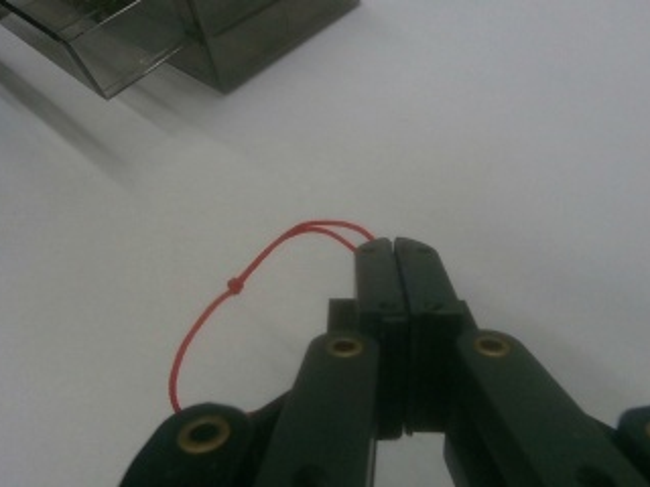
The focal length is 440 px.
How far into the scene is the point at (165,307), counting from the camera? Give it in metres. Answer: About 0.193 m
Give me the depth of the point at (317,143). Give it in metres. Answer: About 0.240 m
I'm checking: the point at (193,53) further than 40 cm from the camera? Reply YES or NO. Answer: NO
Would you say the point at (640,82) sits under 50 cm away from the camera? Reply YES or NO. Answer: YES
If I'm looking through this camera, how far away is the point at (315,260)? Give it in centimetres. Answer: About 19.9 cm
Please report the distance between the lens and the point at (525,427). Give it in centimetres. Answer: About 5.2 cm
